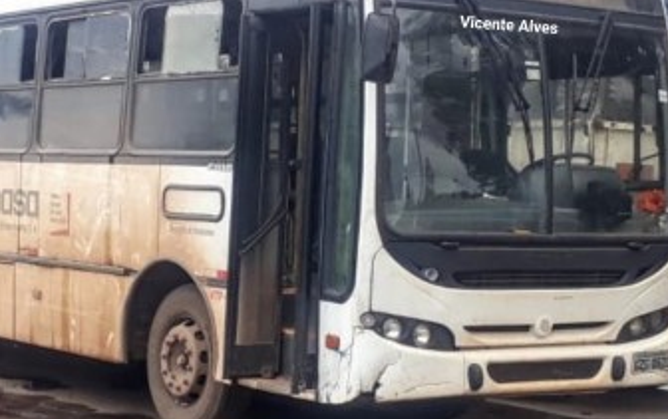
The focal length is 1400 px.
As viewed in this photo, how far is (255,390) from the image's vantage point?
8794 millimetres

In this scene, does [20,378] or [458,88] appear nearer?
[458,88]

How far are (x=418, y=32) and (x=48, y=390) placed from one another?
181 inches

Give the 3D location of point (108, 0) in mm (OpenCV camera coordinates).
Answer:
(-1597, -1479, 9817)

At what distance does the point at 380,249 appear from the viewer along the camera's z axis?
7661 millimetres

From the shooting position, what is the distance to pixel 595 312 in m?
8.33

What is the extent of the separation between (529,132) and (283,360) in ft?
6.48

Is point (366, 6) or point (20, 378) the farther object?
point (20, 378)

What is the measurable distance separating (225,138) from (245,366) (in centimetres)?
141

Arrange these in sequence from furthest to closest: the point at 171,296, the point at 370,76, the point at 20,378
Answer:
the point at 20,378 > the point at 171,296 > the point at 370,76

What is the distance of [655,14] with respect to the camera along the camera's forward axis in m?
8.88

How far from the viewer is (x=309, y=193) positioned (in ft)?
26.5

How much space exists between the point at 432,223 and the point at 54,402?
12.3ft

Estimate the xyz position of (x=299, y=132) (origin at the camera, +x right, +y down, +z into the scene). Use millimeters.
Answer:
(-209, -466, 8403)

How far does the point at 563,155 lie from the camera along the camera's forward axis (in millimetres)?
8195

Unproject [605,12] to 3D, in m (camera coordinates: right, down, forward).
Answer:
(1.64, -1.19, 8.61)

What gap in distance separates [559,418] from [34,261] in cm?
405

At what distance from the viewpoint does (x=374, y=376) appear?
25.1ft

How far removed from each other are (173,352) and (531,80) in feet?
9.51

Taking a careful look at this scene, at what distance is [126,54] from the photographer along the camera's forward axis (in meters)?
9.63

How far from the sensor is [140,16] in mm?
9507

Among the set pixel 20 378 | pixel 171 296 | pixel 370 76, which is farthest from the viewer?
pixel 20 378
